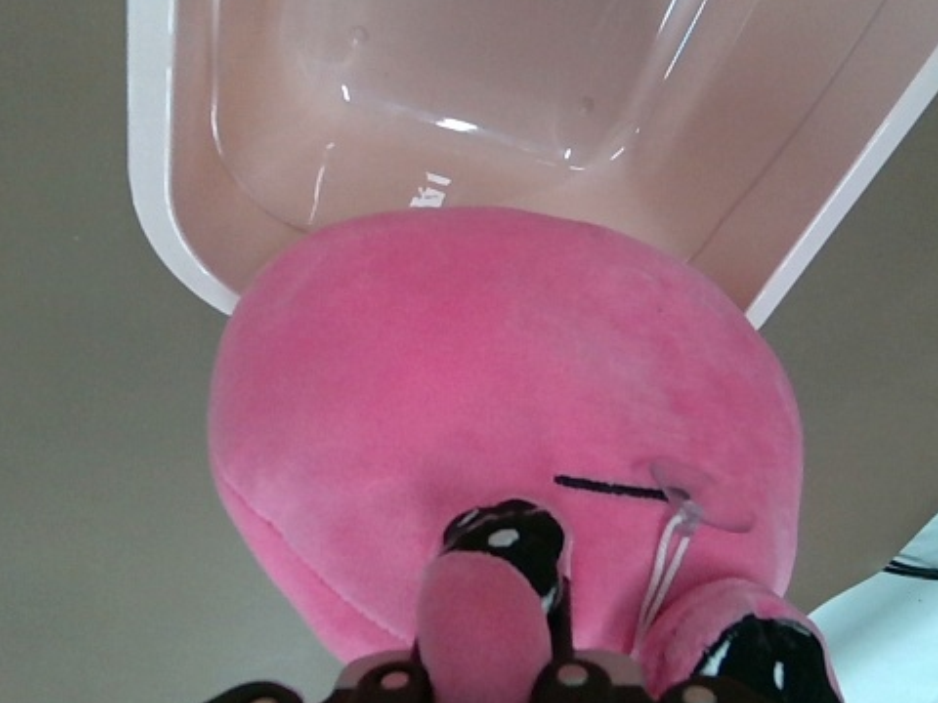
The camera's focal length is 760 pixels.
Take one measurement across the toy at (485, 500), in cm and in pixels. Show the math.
Actual size ~ 15.7 cm
Opposite edges: (250, 546), (801, 439)
Size in the image = sqrt((801 - 250)**2 + (546 - 439)**2) = 561 px
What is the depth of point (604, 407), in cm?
19.4
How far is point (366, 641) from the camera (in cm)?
16.9
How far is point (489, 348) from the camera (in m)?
0.198
